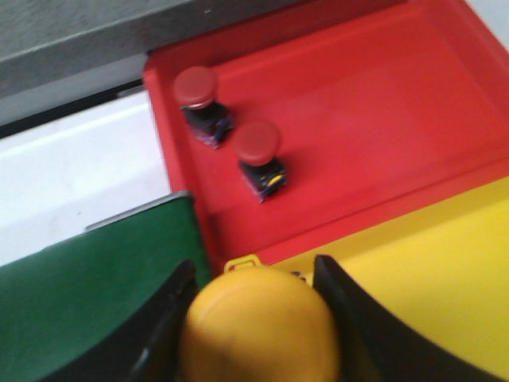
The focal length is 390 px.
Q: Would moving the red tray at 386,99 left or right bring it to the horizontal centre of the image?
A: Left
Q: Taking the red button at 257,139 as reference, does the red tray at 386,99 lie to the right or left of it in the picture?
A: Right
Q: Is the red button less than 2 centimeters wide from edge to edge? Answer yes or no.
A: No
